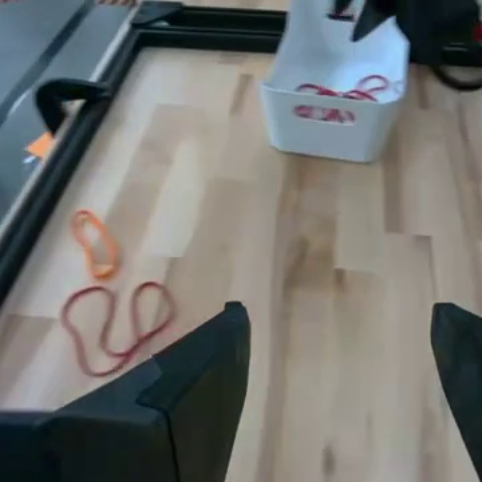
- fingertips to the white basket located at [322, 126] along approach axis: 33.8 cm.
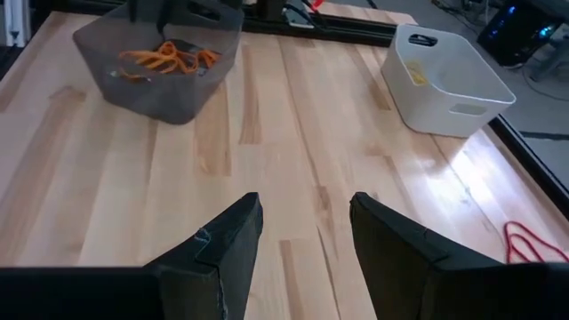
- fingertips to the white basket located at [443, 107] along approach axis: 30.7 cm.
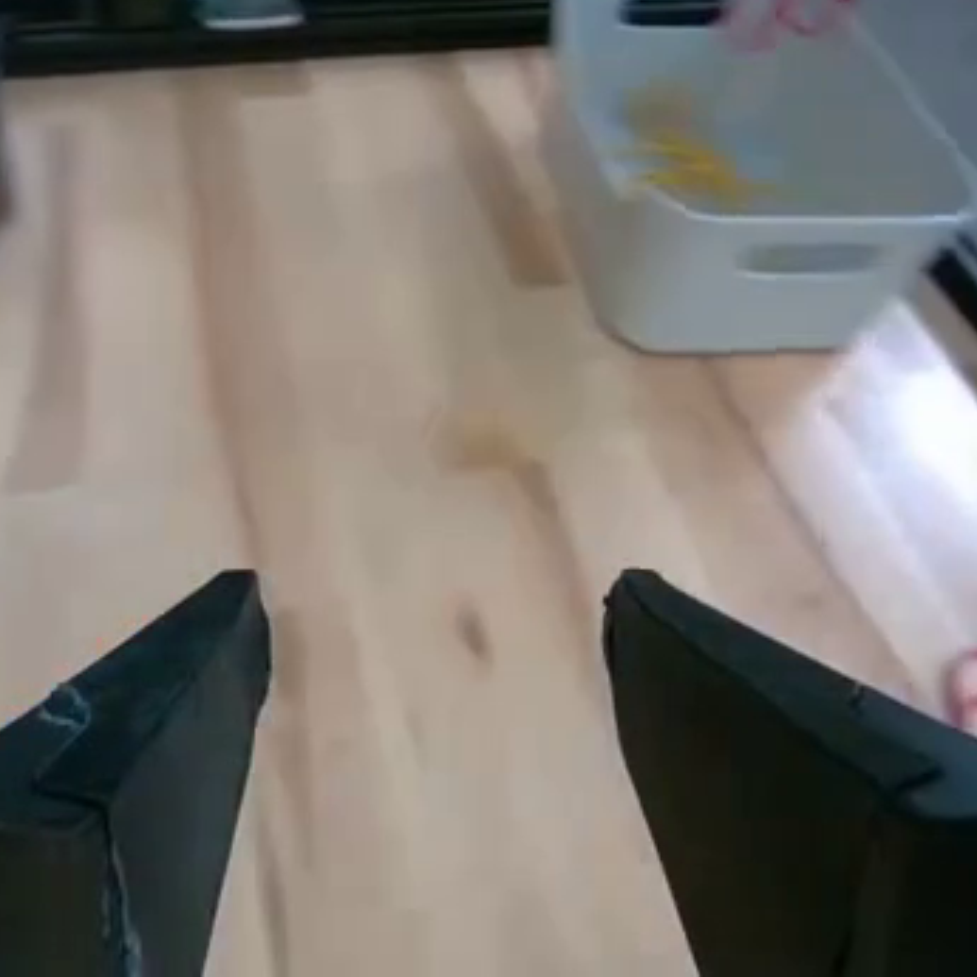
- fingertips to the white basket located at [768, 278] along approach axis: 27.6 cm.
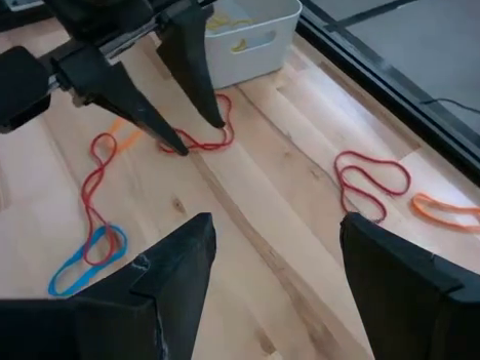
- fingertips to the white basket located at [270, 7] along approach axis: 39.0 cm.
